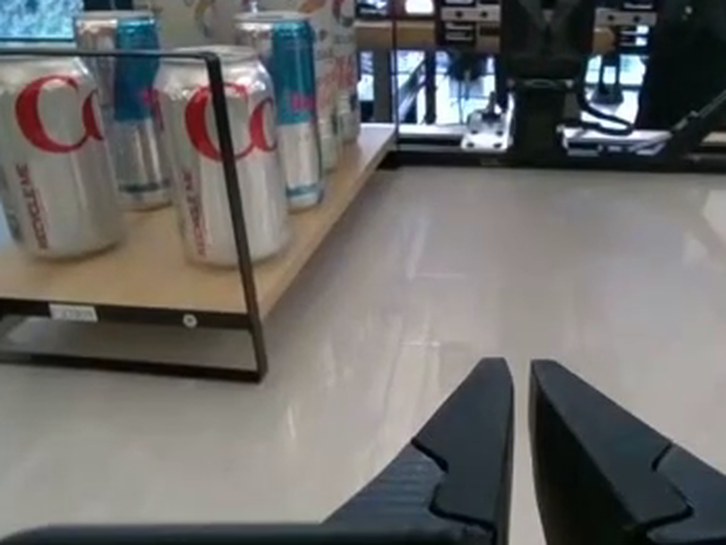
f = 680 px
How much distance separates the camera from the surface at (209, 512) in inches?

Looks like 12.4 in.

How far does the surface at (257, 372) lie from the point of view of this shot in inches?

15.7 in or so.

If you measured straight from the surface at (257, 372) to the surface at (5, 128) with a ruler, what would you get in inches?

It's about 7.7 in.

